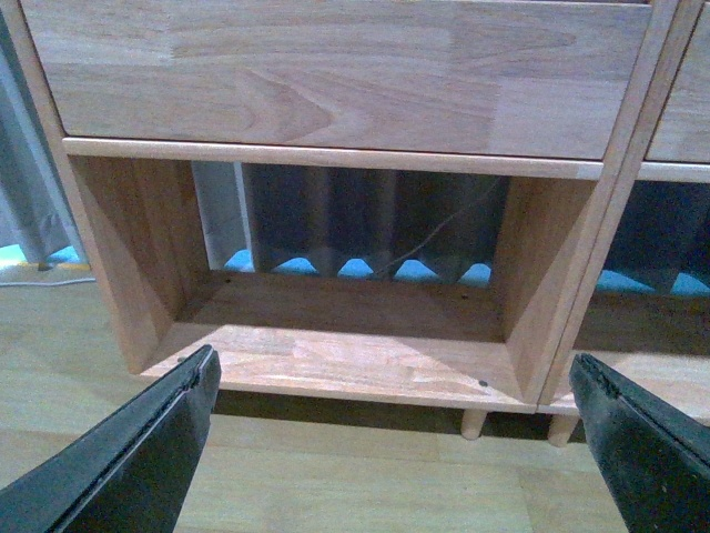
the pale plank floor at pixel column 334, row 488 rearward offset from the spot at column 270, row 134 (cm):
20.3
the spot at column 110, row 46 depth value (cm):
40.1
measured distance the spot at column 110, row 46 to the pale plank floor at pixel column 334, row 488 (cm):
59.5
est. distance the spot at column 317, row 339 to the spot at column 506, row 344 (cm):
30.2
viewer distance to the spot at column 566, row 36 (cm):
36.9
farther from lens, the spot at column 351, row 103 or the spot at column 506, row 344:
spot at column 506, row 344
